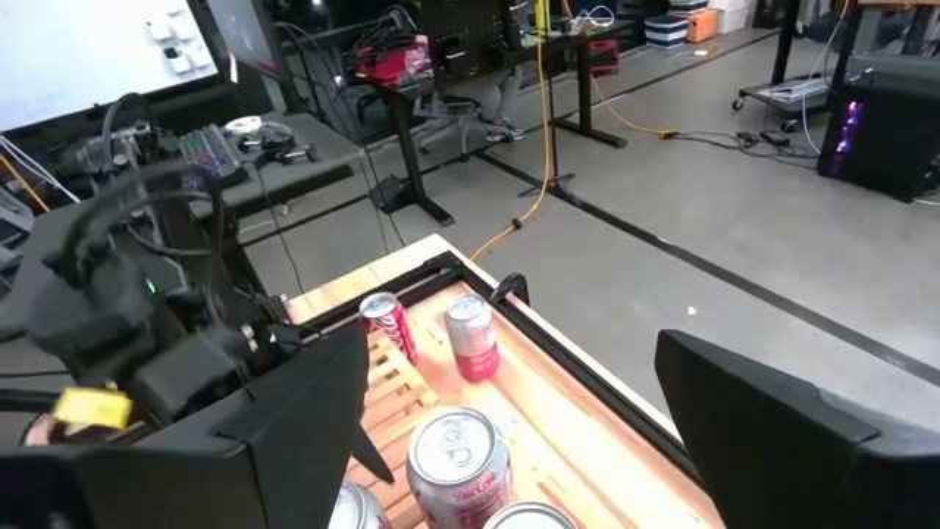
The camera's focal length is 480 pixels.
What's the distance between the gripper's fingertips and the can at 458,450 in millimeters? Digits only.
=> 199
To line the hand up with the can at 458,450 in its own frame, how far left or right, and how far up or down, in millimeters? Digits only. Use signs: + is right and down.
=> -23, 148
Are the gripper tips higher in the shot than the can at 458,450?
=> yes
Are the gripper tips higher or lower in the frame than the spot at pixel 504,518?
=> higher
